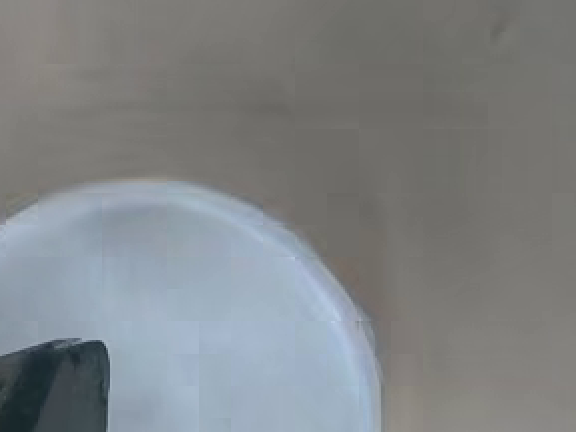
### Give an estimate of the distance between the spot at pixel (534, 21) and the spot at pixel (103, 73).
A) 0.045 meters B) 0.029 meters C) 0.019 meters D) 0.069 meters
D)

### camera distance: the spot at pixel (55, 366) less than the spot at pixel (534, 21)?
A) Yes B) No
A)

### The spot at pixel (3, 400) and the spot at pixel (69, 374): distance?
0.011 meters

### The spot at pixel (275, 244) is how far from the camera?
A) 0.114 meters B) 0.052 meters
A)

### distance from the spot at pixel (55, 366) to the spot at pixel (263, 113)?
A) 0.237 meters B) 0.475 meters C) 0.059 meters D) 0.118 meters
C)

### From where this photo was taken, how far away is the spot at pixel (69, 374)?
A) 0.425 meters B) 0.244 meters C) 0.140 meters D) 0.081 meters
D)

